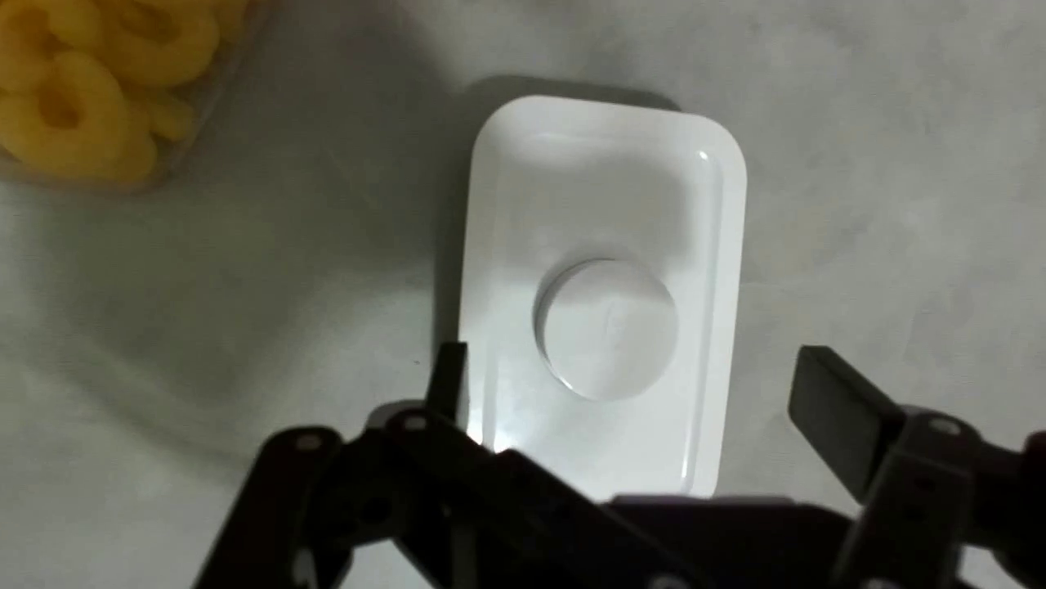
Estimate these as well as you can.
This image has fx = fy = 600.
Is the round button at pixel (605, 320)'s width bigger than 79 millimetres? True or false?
false

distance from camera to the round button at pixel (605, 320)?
0.213 metres, roughly.

